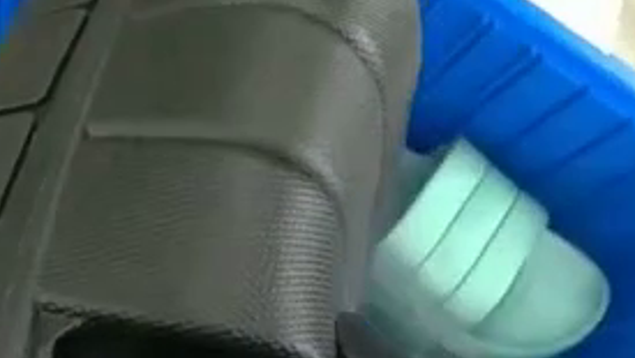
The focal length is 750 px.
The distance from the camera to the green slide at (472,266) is 0.433 m.
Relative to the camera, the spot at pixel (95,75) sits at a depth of 0.112 m.
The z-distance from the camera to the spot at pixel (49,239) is 0.094 m.
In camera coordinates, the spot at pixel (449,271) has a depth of 0.430 m.
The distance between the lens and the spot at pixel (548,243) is 0.475 m.
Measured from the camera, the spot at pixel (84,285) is 0.089 m away.
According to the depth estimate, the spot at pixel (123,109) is 0.106 m from the camera.
